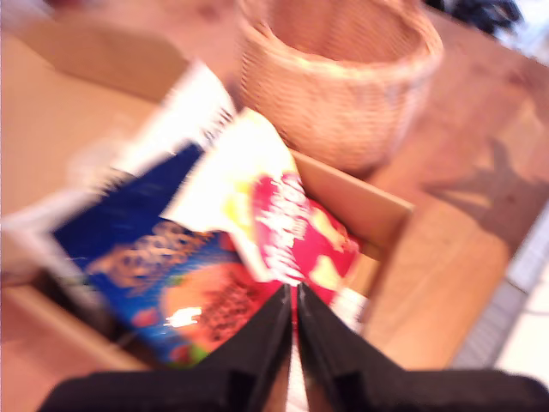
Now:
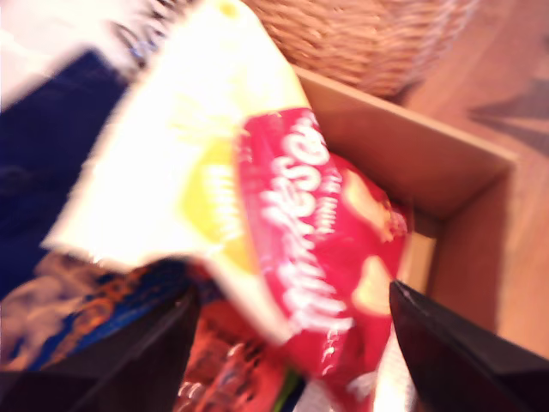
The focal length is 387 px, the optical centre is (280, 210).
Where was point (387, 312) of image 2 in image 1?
[332, 289]
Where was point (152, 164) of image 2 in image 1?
[211, 190]
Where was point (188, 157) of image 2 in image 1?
[228, 189]
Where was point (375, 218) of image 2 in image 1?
[330, 236]
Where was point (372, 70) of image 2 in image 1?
[341, 155]
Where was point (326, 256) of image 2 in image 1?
[296, 249]
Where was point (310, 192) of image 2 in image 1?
[291, 216]
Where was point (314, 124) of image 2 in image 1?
[299, 182]
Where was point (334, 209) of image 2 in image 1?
[304, 227]
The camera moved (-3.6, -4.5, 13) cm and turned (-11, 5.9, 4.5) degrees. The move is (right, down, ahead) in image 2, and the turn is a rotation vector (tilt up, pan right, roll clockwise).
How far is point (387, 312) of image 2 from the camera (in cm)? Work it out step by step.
In image 1: (332, 289)
Lens distortion: small
With the camera's turn undone = (332, 289) rotated by (11, -5.9, -4.5) degrees = (294, 211)
Shift in y = 211 - 312 = -101 px
Pixels from centre = 211 - 210 = 1 px
Depth = (focal length × move down - pixels from centre × move ahead) / shift = (387 × (-4.5) - 1 × 13) / (-101) = (-1741.5 - 13) / (-101) = -1754.5 / (-101) = 17.4 cm
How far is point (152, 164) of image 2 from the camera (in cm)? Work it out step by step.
In image 1: (211, 190)
Lens distortion: small
With the camera's turn undone = (211, 190) rotated by (11, -5.9, -4.5) degrees = (162, 120)
Shift in y = 120 - 164 = -44 px
Pixels from centre = 120 - 210 = -90 px
Depth = (focal length × move down - pixels from centre × move ahead) / shift = (387 × (-4.5) - (-90) × 13) / (-44) = (-1741.5 - (-1170)) / (-44) = -571.5 / (-44) = 13.0 cm
